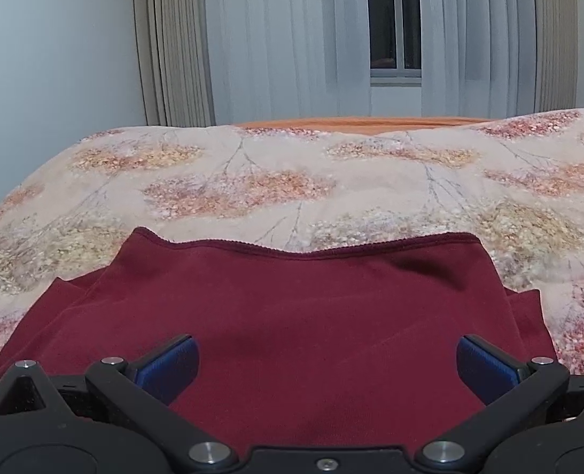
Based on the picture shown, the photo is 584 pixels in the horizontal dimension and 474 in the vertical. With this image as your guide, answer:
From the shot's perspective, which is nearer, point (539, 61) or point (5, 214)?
point (5, 214)

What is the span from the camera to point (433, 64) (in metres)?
2.433

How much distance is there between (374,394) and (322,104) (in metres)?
2.636

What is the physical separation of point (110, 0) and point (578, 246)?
2.821 metres

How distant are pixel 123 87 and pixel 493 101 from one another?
8.467 feet

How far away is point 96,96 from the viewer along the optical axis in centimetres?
214.6

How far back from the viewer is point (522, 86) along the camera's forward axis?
7.795ft

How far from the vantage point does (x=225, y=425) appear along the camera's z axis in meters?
0.221

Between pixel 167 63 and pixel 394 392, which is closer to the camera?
pixel 394 392

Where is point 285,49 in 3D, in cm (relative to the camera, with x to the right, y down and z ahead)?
(-6.8, -128.2, 253.7)

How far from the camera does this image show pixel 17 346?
0.938 ft

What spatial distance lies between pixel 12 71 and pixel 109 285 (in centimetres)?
175.7

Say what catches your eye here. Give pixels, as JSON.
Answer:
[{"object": "orange sheet", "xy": [366, 120]}]

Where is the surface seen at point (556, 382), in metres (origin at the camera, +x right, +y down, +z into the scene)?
(0.058, 0.033, 0.071)

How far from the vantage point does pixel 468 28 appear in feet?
7.494

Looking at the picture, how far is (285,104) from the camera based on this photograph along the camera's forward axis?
269.9 cm

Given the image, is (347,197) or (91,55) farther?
(91,55)

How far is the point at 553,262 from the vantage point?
0.354 metres
